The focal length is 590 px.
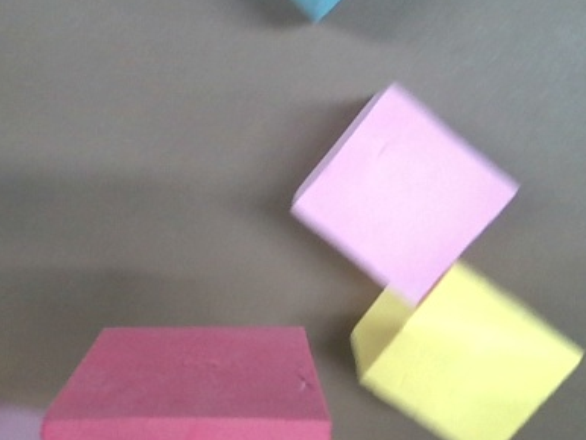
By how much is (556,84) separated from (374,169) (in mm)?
109

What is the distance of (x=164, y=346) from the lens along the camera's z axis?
0.148 metres

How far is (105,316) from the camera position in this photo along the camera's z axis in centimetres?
29.7

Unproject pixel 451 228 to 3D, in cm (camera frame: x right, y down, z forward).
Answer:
(5.9, 0.3, 22.9)

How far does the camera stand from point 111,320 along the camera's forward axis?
11.72 inches

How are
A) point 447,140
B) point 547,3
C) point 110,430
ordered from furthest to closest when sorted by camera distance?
point 547,3 > point 447,140 > point 110,430

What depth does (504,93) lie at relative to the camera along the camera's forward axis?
0.911ft

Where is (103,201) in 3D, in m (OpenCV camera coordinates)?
(-0.095, -0.010, 0.288)

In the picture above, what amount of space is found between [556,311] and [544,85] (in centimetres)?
10.7

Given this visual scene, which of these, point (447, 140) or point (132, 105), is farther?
point (132, 105)

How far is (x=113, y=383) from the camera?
0.405 feet

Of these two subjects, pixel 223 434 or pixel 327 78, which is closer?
pixel 223 434

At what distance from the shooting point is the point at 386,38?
0.901 feet

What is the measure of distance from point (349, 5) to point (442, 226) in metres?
0.114

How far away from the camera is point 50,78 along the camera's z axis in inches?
10.98

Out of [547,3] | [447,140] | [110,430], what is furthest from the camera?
[547,3]

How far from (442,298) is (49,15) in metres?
0.221

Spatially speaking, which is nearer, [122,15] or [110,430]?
[110,430]

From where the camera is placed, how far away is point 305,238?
289 mm

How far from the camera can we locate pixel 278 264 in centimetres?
29.2

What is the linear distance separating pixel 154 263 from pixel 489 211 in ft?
0.523

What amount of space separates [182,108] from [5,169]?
9.7cm

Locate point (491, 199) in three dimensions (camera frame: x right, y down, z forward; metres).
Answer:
(0.073, -0.008, 0.227)
